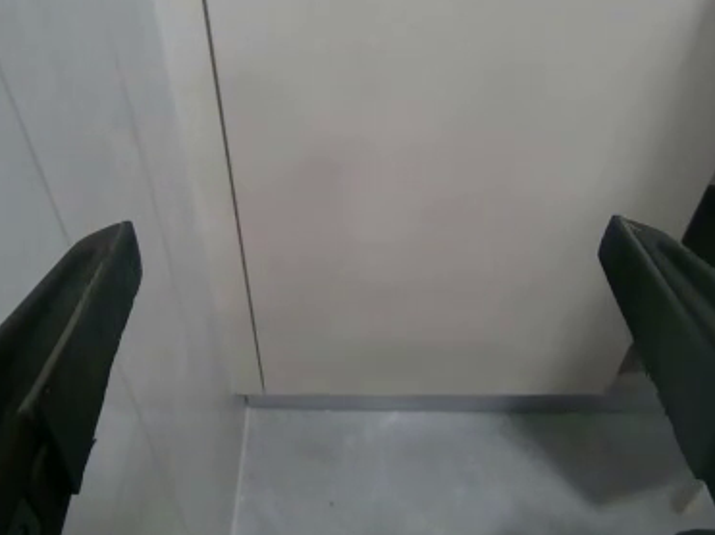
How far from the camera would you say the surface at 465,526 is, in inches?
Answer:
about 28.6 in
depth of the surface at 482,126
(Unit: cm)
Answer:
about 48.1 cm
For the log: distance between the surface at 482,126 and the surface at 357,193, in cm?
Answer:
about 11.3 cm
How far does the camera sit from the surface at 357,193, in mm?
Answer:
about 519 mm
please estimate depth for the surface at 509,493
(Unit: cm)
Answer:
about 75.8 cm
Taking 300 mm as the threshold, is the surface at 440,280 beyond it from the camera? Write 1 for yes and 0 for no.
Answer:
1
